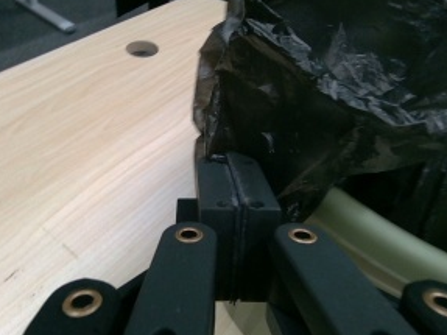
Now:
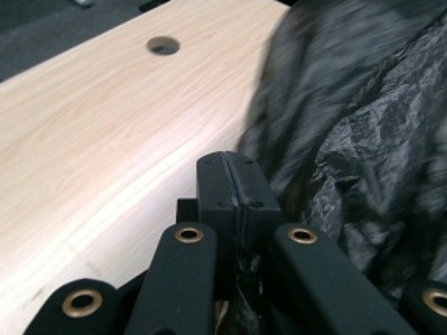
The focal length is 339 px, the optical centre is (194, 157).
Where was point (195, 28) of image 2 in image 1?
[173, 34]
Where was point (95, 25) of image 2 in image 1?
hidden
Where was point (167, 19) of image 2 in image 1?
[146, 26]
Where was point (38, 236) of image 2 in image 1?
[12, 220]
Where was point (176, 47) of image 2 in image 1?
[155, 50]
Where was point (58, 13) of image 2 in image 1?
[41, 39]
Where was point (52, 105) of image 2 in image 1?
[30, 100]
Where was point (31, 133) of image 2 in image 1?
[9, 125]
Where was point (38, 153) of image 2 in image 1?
[15, 143]
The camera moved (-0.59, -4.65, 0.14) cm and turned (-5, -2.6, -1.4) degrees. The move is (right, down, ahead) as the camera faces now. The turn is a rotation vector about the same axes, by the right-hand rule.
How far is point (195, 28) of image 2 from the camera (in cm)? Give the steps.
Same point in image 1: (173, 34)
Lens distortion: small
With the camera's turn undone = (173, 34) rotated by (5, 2.6, 1.4) degrees = (191, -1)
Shift in y = -1 - 28 = -29 px
Pixels from centre = -1 - 157 = -158 px
Depth = (focal length × move down - pixels from centre × move ahead) / shift = (339 × (-4.65) - (-158) × 0.14) / (-29) = (-1576.35 - (-22.12)) / (-29) = -1554.23 / (-29) = 53.6 cm
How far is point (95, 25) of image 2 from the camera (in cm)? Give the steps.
Same point in image 1: hidden, so can't triangulate
Estimated depth ≈ 165.3 cm
